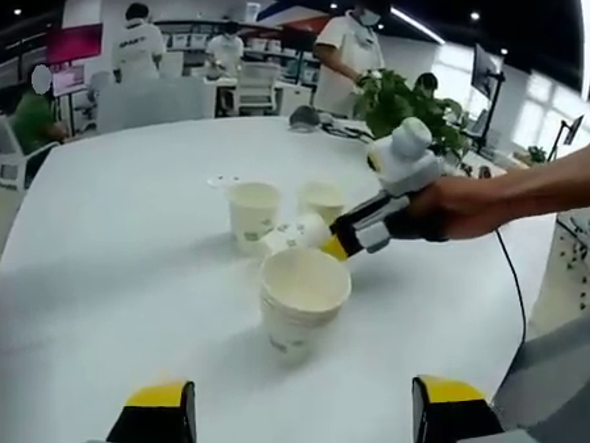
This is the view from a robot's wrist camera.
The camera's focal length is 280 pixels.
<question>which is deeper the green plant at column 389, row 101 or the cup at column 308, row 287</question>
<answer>The green plant.</answer>
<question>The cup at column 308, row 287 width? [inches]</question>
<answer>Around 2.6 inches.</answer>
